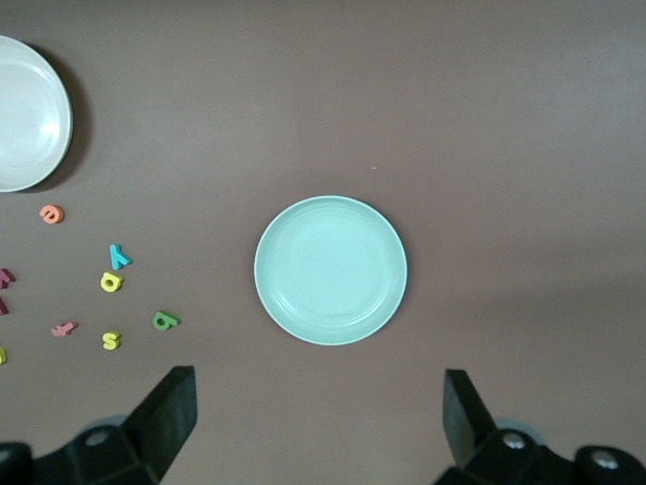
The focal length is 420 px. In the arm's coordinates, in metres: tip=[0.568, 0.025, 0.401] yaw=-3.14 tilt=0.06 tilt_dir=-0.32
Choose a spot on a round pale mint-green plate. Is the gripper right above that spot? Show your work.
Round pale mint-green plate: pixel (330, 262)
Where the gripper would land: (358, 241)
Gap right in the image ≈ -0.038 m
Gap up in the image ≈ -0.029 m
Image right, in the arm's axes = (cos(yaw), sin(yaw)) = (cos(-3.14), sin(-3.14)) = (-1.000, -0.002)
Image up, in the arm's axes = (-sin(yaw), cos(yaw)) = (0.002, -1.000)
Move = gap right × image right + gap up × image up = -0.038 × (-1.000, -0.002) + (-0.029) × (0.002, -1.000) = (0.038, 0.029) m
Target = tip + move = (0.568, 0.025) + (0.038, 0.029) = (0.606, 0.054) m
Distance to move = √(0.038² + 0.029²) = 0.048 m
Lined up (within 0.02 m)? 0.048 ≥ 0.02, so no
